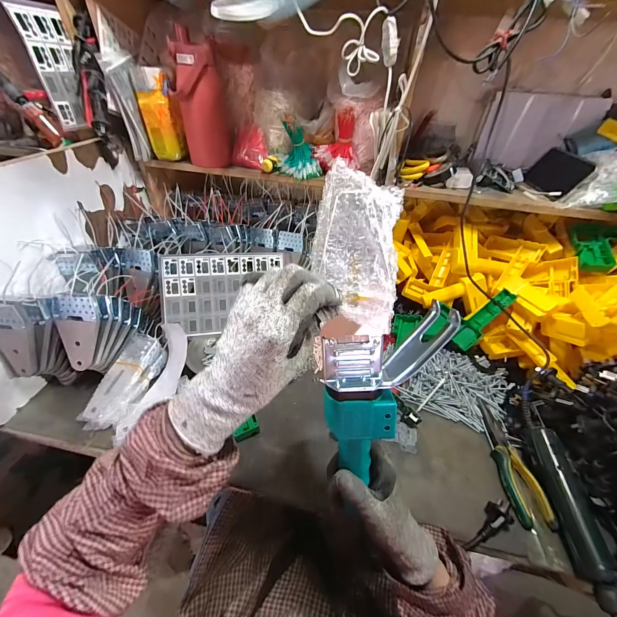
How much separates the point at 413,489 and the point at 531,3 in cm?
73.1

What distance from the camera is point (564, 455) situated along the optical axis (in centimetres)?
43.8

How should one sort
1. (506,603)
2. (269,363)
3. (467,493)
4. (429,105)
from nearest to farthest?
(269,363) → (467,493) → (429,105) → (506,603)

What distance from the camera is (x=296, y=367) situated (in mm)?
235

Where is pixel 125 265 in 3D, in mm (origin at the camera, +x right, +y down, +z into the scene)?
(-398, -94, 608)

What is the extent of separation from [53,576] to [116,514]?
2.28 inches

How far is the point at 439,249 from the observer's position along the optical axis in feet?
2.295

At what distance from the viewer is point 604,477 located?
40.3cm

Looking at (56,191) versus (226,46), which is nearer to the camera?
(56,191)

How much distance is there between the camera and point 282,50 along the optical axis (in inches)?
25.18

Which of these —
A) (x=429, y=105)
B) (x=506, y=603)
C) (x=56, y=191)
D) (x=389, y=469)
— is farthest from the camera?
(x=506, y=603)

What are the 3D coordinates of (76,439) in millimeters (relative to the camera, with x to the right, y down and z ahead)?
(-395, 223, 477)

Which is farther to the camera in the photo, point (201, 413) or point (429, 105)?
point (429, 105)

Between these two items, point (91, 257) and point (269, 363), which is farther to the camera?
point (91, 257)

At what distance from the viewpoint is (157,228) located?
2.267 ft

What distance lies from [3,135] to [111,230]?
1.552ft

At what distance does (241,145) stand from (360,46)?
326 millimetres

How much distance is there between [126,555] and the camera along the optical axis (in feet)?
0.790

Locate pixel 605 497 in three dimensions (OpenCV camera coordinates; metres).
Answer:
(0.431, 0.275, 0.407)

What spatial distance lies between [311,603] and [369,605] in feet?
0.308

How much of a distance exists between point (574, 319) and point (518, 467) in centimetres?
28.3

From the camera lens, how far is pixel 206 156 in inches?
24.91

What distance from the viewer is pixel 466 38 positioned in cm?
60.3
